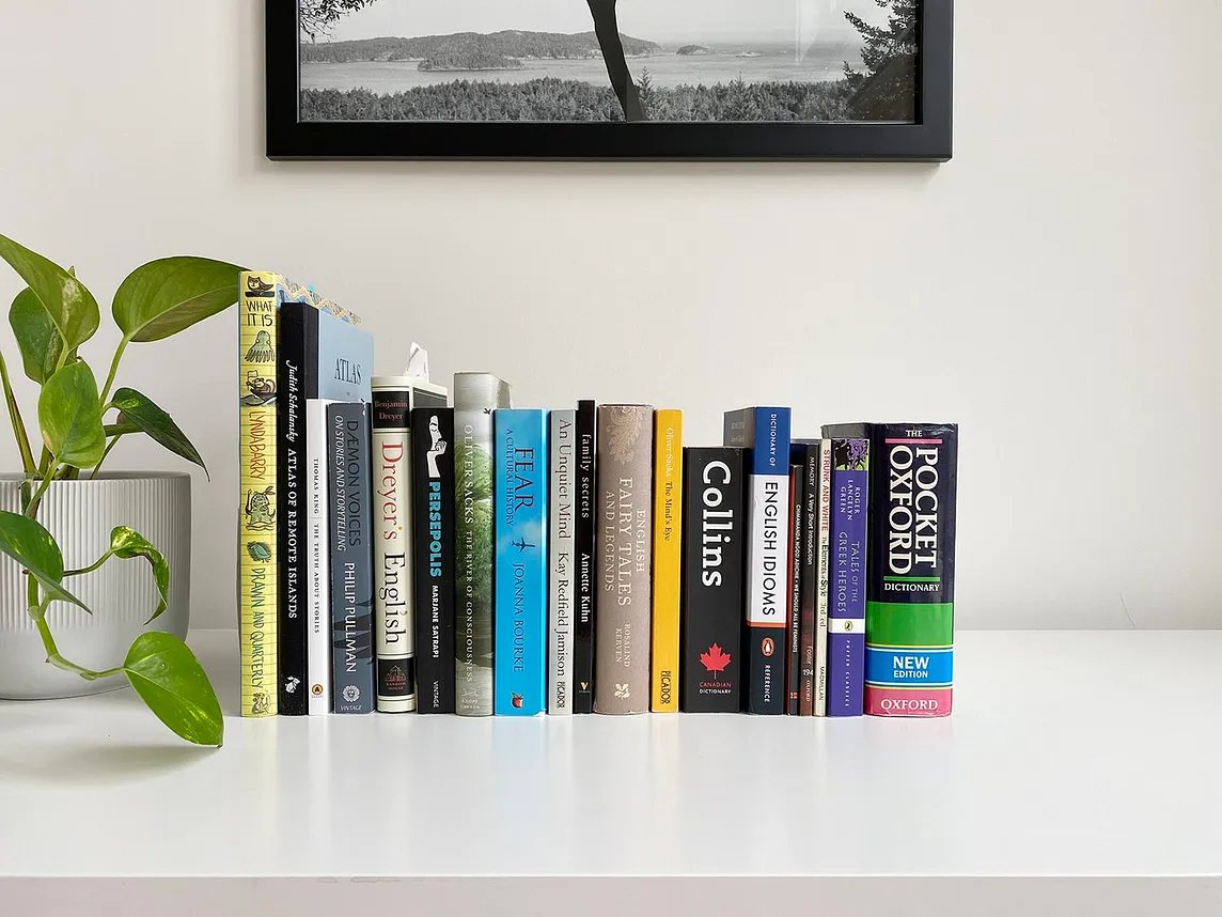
The direct distance between the black book spine located at column 291, row 510 and the gray book spine located at column 473, row 537 works out to 117mm.
Along the camera's viewing axis, the gray book spine located at column 473, row 537 is 740mm out.
From the look of it, the surface at column 486, row 711 is 738mm from the camera.
The estimated depth of the black book spine located at column 291, row 510 from the camera is 734mm.
Seen from the camera, the surface at column 326, row 222 lies at a depth of 981mm.
Straight-line distance, the surface at column 486, row 711 to the surface at column 403, row 39: 575mm.
